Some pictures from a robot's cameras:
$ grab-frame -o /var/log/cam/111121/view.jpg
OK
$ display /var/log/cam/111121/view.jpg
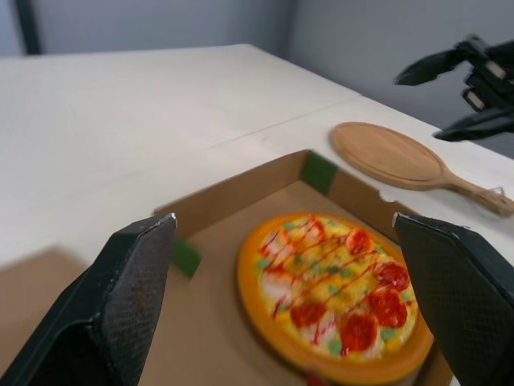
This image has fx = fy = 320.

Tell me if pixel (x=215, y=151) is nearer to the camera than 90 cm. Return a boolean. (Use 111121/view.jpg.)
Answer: true
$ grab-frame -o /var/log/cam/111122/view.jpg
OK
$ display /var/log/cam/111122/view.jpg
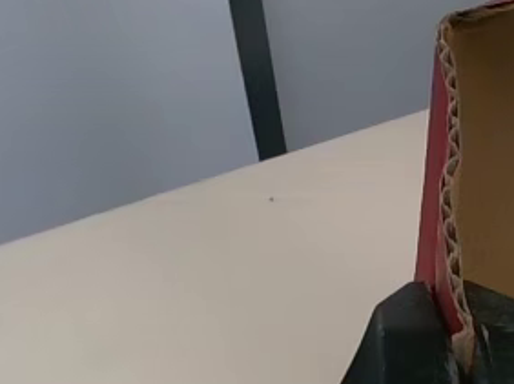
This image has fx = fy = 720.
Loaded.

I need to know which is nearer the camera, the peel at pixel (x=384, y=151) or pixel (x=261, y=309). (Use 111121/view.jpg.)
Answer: pixel (x=261, y=309)
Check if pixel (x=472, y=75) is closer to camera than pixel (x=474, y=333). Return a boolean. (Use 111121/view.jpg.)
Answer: false
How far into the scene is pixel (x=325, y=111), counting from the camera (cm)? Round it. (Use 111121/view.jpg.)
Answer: 61
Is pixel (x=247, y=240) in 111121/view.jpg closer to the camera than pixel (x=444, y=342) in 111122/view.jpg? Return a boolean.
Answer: false
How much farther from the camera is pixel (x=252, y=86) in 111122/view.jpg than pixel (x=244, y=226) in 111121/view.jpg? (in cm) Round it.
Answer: 55
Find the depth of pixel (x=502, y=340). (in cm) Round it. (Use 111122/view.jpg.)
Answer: 7
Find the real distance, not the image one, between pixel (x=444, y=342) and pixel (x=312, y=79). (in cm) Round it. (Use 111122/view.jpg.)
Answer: 85
